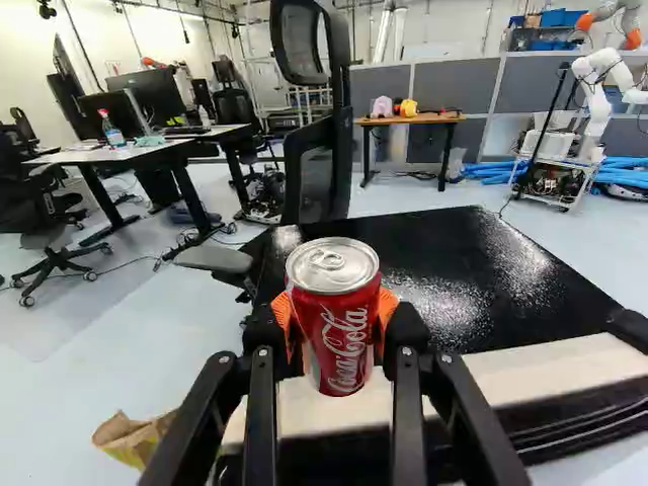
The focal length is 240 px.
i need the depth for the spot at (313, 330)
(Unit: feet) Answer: 0.5 ft
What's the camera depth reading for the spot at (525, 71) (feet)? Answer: 7.5 ft
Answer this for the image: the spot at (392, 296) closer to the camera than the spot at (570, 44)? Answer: yep
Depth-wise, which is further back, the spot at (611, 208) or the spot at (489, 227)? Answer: the spot at (611, 208)
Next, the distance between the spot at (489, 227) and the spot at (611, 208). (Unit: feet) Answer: 9.0 ft
